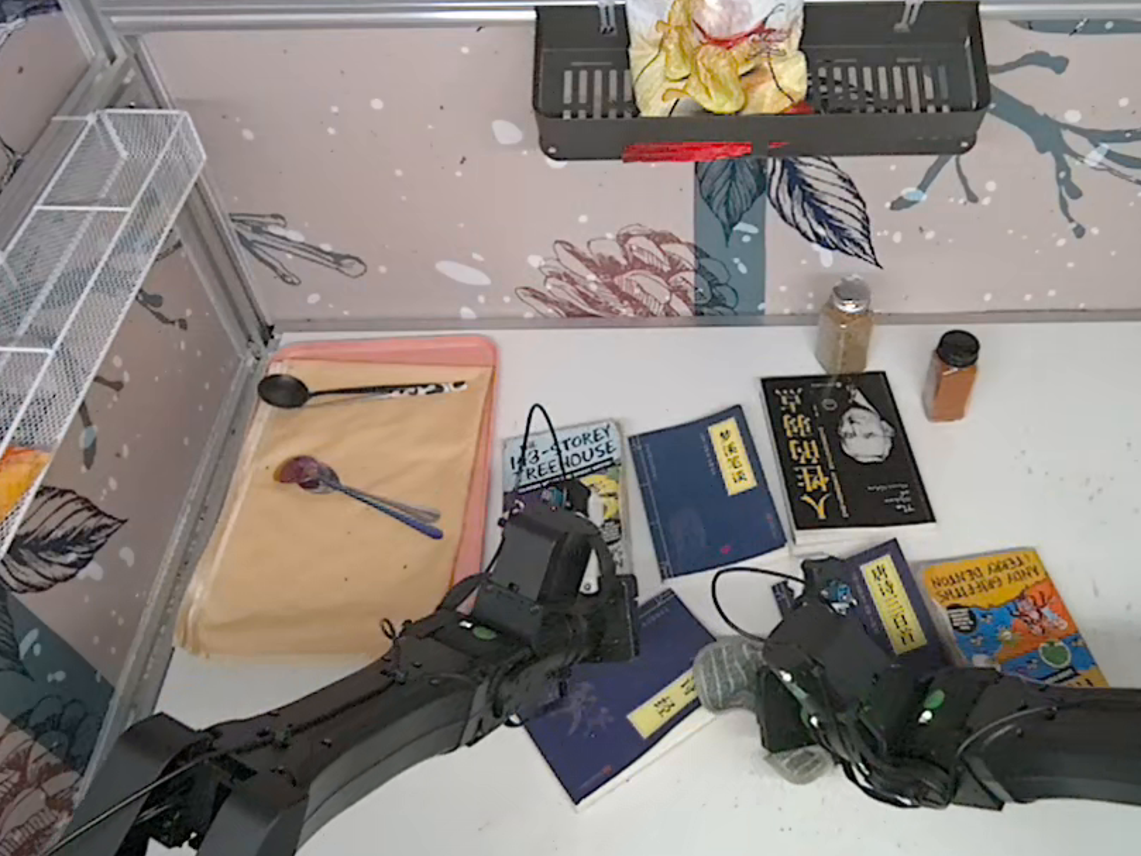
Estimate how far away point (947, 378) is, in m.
1.09
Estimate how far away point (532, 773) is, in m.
0.89
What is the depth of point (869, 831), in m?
0.85
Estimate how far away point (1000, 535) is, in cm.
102.8
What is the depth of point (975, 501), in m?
1.08
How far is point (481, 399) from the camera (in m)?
1.14
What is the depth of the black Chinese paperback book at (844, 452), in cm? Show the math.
Endpoints: (780, 466), (909, 438)
True size ≈ 14.5 cm
Size in pixels = √((909 - 780)² + (466 - 438)²) = 132 px
Focal length ≈ 1030 px
Depth = focal length · true size / size in pixels = 1030 · 14.5 / 132 = 113.1 cm
